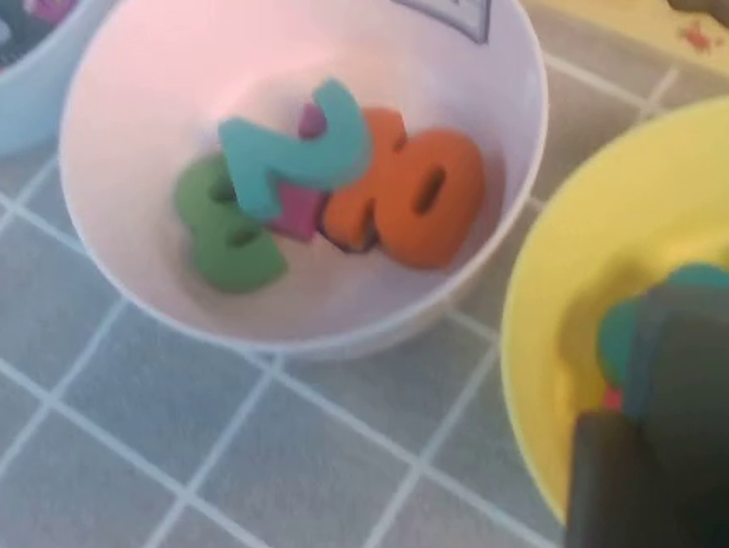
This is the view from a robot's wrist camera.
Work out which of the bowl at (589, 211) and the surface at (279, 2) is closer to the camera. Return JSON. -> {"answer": "bowl at (589, 211)"}
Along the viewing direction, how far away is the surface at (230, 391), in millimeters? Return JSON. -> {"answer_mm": 273}
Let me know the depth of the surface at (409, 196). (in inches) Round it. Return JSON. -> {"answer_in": 11}
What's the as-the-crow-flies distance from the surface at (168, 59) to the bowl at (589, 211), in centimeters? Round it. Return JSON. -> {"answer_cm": 12}
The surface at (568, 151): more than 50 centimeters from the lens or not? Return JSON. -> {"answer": false}
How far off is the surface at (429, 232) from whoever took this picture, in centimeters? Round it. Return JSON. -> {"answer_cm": 27}
